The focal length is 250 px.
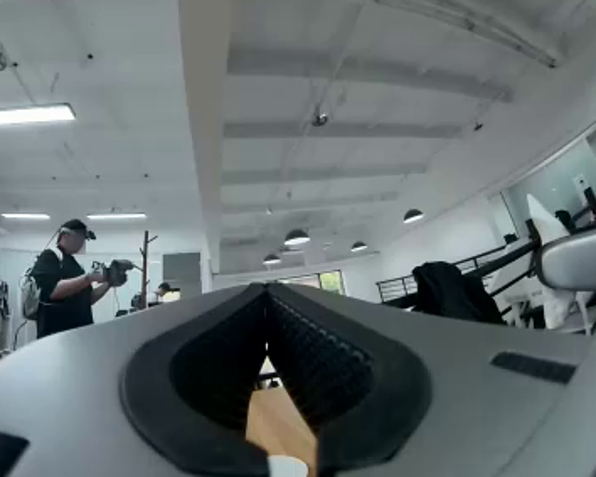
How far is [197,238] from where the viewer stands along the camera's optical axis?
261.34 inches

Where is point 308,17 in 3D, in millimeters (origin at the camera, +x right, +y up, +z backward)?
(190, 2334, -2073)

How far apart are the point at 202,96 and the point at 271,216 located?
241.71 inches

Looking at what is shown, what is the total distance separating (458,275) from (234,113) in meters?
3.53

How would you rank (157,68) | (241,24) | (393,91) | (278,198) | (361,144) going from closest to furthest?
(241,24)
(157,68)
(393,91)
(361,144)
(278,198)

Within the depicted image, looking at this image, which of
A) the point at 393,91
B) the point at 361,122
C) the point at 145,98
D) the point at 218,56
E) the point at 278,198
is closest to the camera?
the point at 218,56

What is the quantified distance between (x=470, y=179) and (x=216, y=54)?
7.36 m

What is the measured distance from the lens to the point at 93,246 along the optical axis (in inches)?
216.96

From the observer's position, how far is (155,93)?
2.69 m

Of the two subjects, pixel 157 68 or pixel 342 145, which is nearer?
pixel 157 68

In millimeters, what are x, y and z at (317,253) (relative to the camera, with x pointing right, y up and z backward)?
(646, -514, -8744)

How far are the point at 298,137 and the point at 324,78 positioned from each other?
1.42 m

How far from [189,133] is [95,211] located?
4.45 m

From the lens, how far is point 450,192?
6756 mm

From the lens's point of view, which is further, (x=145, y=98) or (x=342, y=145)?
(x=342, y=145)

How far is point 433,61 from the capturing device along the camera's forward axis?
3.06m

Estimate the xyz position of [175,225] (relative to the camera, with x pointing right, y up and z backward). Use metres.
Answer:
(-3.286, 0.252, -6.487)

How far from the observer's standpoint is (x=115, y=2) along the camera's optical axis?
4.414 ft

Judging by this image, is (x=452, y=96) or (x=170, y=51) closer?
(x=170, y=51)

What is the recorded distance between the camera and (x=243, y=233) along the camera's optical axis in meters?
7.58

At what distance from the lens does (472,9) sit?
1.96 m

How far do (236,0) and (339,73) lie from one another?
5.475 feet

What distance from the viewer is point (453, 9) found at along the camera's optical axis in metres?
1.91
